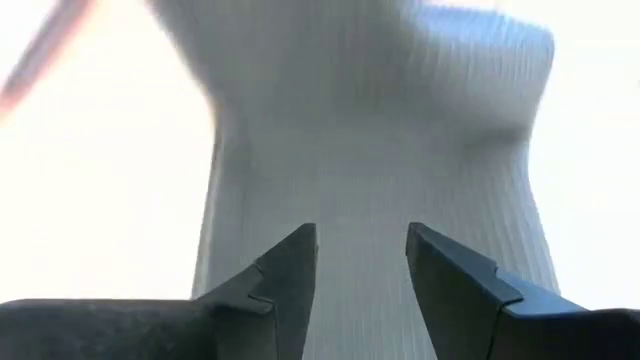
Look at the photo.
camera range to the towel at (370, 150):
0.191 meters
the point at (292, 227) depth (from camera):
0.170 meters
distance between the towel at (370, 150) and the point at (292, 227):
0.065 meters
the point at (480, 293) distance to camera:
0.061 meters
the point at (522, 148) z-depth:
0.193 meters
